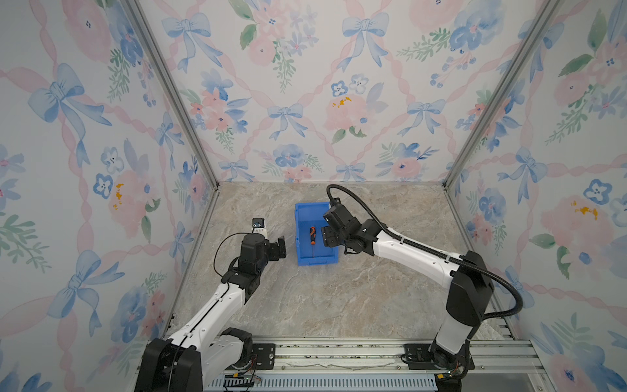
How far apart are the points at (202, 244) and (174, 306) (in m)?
0.249
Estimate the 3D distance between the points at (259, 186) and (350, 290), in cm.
66.3
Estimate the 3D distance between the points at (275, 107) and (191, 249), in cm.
69.4
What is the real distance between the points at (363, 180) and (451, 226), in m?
0.454
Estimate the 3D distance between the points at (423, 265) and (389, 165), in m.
0.759
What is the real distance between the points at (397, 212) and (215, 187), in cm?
90.7
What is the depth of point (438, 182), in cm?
125.5
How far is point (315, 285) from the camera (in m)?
0.901
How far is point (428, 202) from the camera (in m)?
1.148
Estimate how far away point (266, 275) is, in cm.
92.7
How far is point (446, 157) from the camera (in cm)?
113.8
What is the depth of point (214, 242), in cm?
101.9
